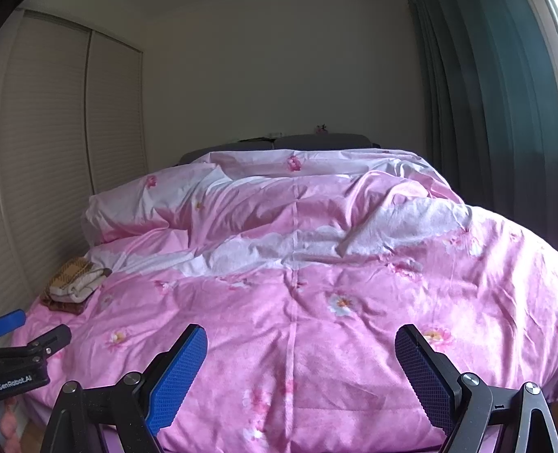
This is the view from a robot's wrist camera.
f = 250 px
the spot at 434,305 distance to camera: 42 cm.
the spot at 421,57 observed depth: 185 cm.
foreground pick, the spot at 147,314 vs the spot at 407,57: The spot at 147,314.
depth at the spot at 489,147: 126 cm.
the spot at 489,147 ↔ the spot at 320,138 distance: 147 cm.
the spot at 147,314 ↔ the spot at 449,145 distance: 240 cm.
